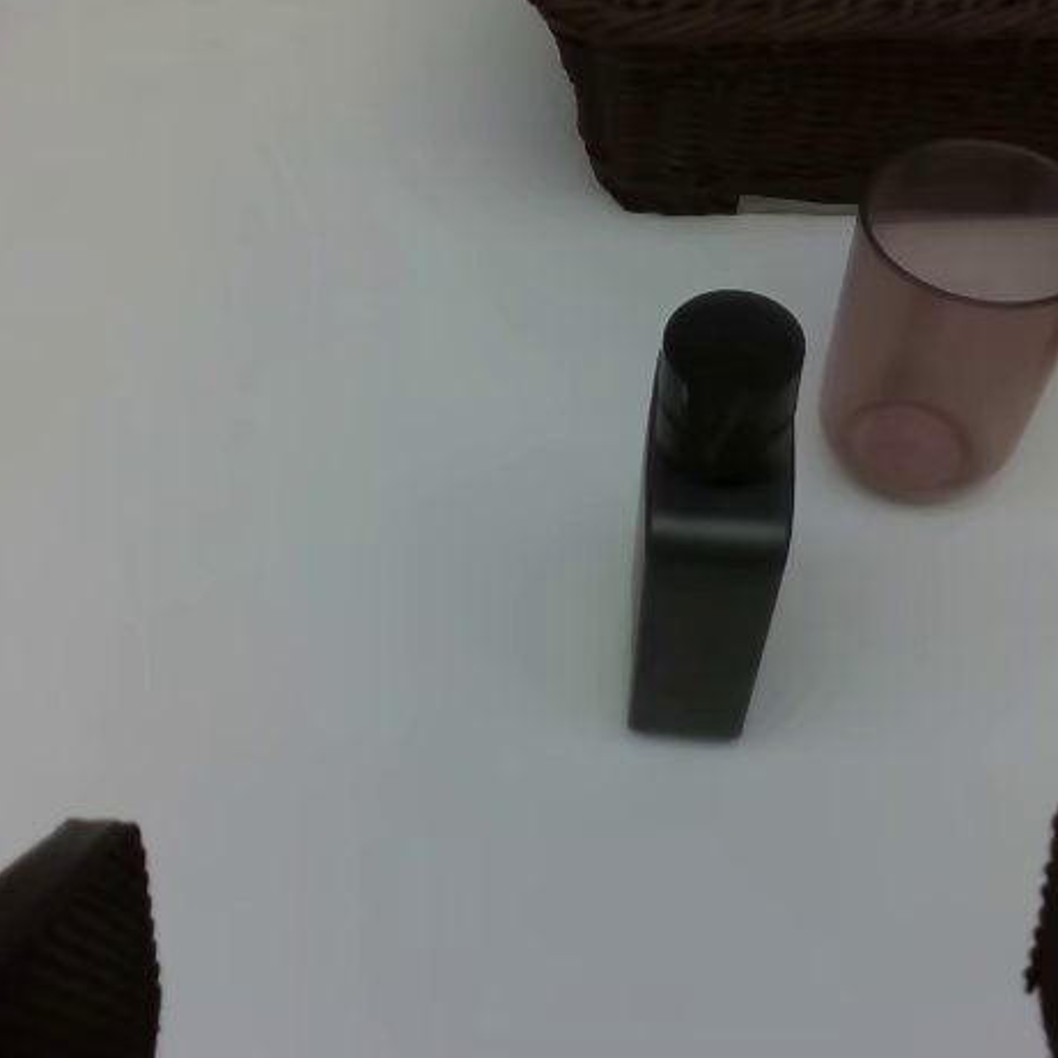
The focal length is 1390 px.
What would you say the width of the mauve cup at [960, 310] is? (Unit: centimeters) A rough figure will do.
6 cm wide.
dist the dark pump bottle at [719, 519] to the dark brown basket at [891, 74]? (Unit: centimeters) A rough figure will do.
Somewhere around 20 cm.
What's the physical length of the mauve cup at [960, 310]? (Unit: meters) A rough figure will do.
My estimate is 0.11 m.
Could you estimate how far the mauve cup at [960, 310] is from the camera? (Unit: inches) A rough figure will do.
The mauve cup at [960, 310] sits about 14 in away.
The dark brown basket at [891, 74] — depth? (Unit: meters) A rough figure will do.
Maybe 0.44 m.
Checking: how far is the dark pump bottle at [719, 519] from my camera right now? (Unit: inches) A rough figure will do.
12 in, roughly.
